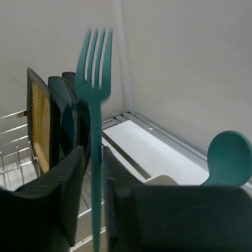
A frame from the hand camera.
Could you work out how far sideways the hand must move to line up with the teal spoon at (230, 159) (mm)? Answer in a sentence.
The lateral shift required before the jaws line up with the teal spoon at (230, 159) is 102 mm right.

